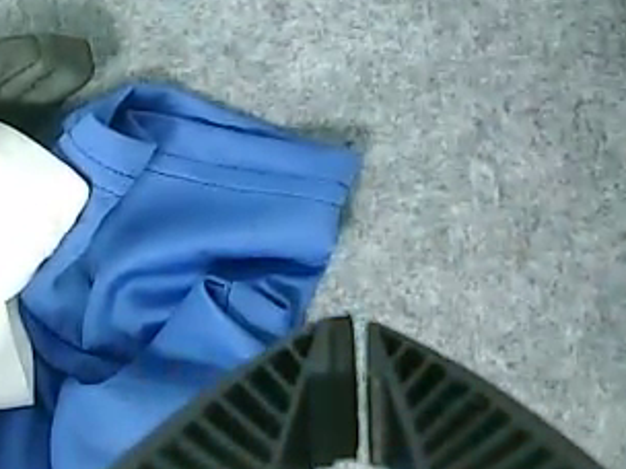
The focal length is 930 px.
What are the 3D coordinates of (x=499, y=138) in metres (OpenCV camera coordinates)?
(0.056, -0.029, 0.273)

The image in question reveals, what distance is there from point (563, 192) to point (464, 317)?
0.157 ft

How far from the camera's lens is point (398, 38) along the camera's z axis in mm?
278

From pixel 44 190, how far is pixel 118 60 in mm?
50

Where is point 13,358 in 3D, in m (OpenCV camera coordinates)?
(-0.084, 0.035, 0.277)

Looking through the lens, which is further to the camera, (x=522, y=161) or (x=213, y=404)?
(x=522, y=161)

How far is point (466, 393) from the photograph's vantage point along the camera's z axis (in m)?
0.111

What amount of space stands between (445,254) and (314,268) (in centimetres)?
4.0

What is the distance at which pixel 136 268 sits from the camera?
0.931ft

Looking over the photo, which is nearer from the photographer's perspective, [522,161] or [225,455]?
[225,455]

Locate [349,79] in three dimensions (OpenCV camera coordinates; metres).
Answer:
(0.011, -0.047, 0.282)

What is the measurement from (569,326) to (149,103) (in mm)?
142

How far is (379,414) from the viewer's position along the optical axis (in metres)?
0.118

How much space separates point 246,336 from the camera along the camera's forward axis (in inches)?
10.55

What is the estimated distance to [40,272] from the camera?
0.918ft

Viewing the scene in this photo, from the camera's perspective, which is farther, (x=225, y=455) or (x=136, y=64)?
(x=136, y=64)

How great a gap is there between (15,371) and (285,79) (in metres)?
0.115

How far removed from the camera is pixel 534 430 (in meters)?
0.103

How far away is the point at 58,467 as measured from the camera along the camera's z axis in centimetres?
27.0

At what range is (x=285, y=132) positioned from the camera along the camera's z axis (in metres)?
0.284

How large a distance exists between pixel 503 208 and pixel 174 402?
0.109 m
